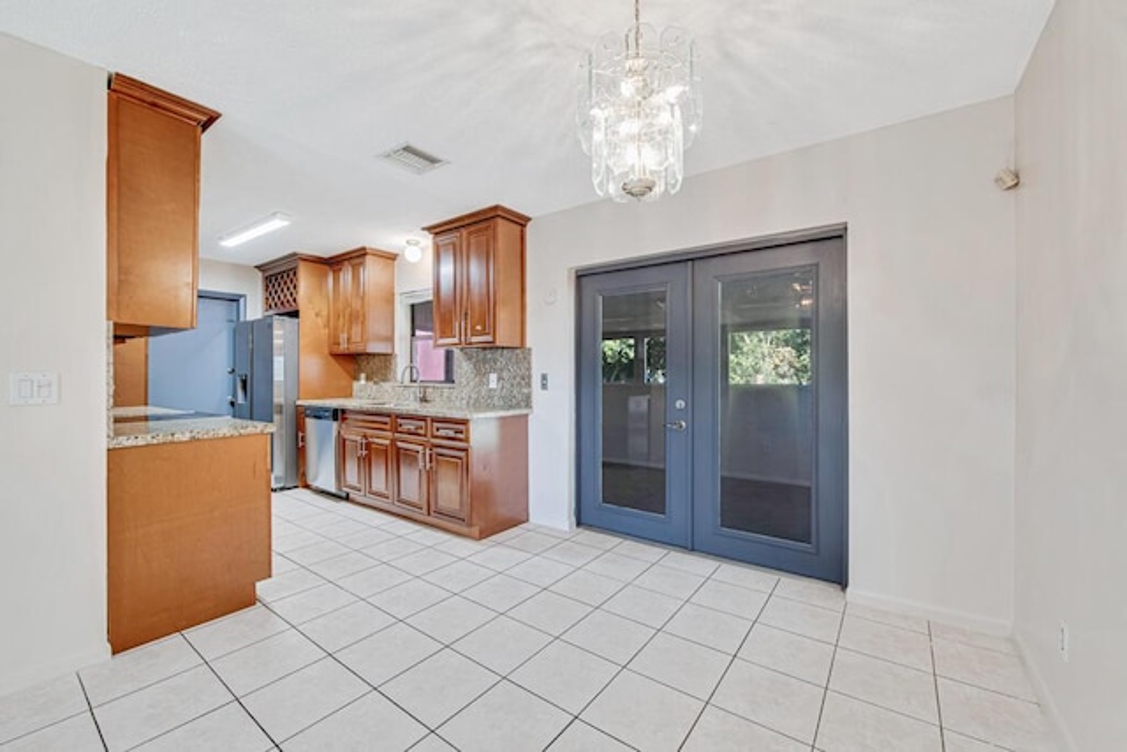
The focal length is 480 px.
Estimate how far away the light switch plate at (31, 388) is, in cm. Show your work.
Edges: (9, 388), (59, 388)
Physical size ≈ 18.7 cm
Size in the image = 59 - 9 = 50 px
Distance = focal length * physical size / size in the image = 480 * 18.7 / 50 = 179.5 cm
